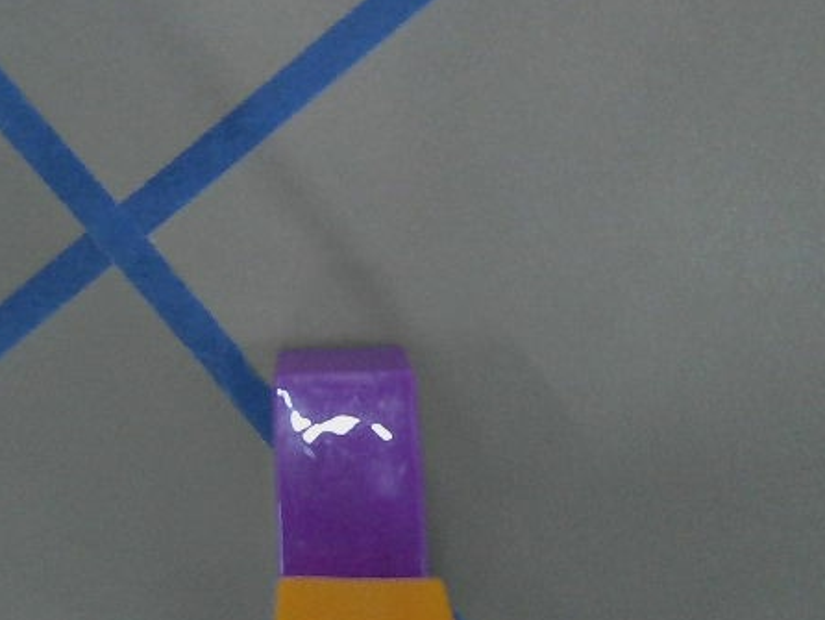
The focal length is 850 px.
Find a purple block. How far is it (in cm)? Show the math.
Position in the image: (348, 435)
Edge pixels: (275, 467), (419, 460)
Span in pixels = √((419 - 275)² + (467 - 460)²) = 144 px
Physical span ≈ 3.0 cm
Distance = focal length · physical span / span in pixels = 850 · 3.0 / 144 = 17.7 cm
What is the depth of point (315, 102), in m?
0.20
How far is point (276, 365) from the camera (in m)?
0.19
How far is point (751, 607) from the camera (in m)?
0.21
